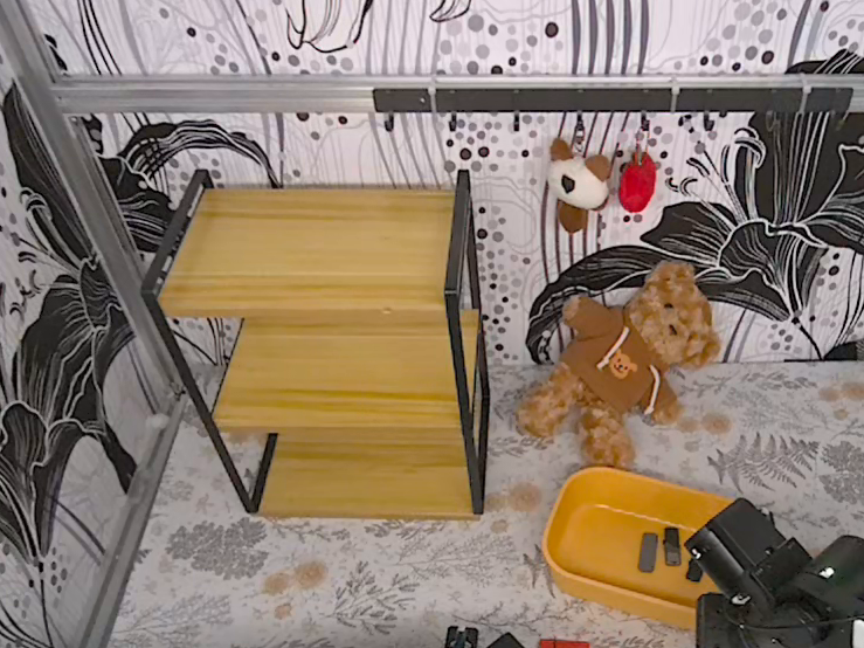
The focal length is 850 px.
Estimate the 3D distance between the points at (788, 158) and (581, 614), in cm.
59.8
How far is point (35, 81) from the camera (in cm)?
90.6
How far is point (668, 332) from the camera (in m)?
1.10
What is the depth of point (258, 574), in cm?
102.8
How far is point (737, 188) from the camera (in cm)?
106.3
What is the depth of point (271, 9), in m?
0.88
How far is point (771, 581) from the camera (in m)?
0.64
